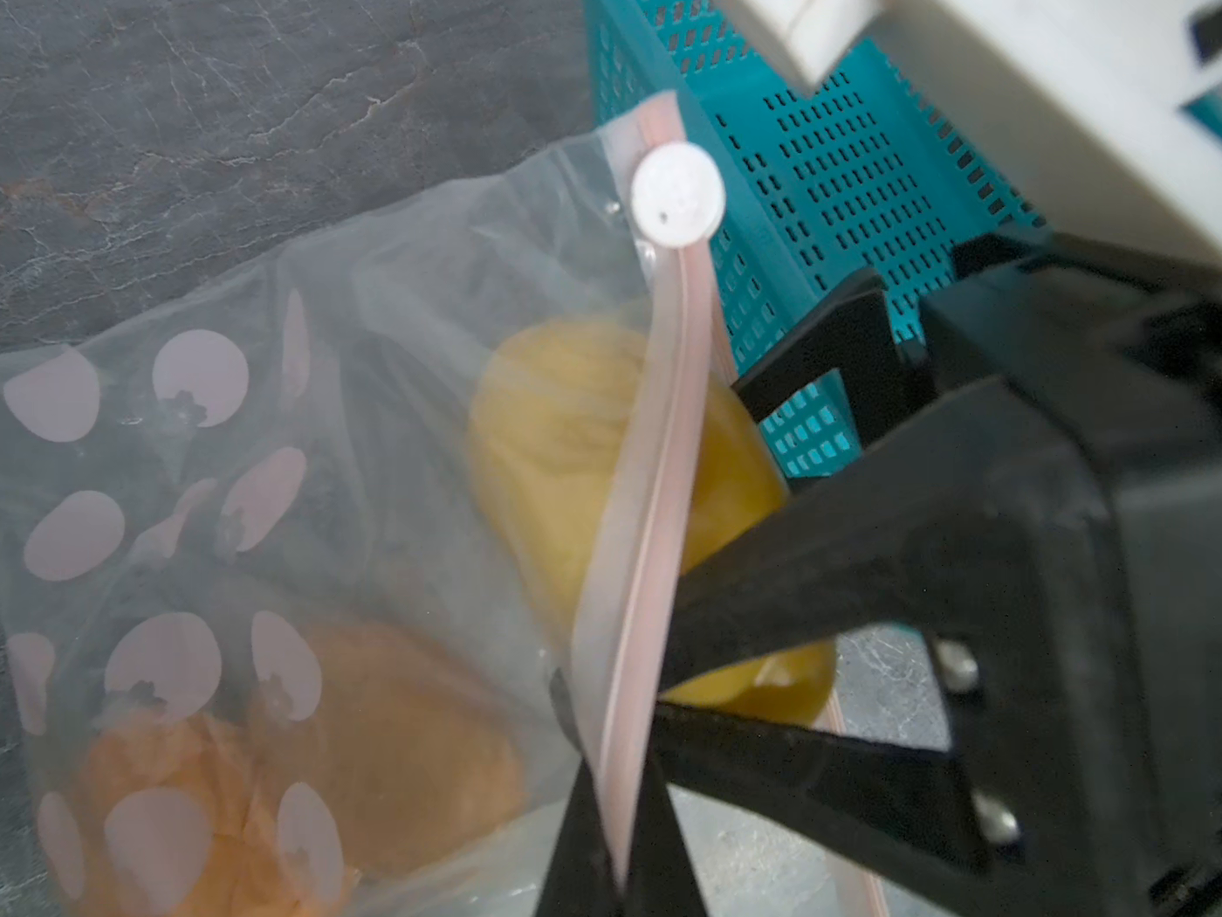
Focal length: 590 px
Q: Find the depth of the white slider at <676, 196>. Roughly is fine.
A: 10 centimeters.
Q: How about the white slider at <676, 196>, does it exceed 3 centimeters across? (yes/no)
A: No.
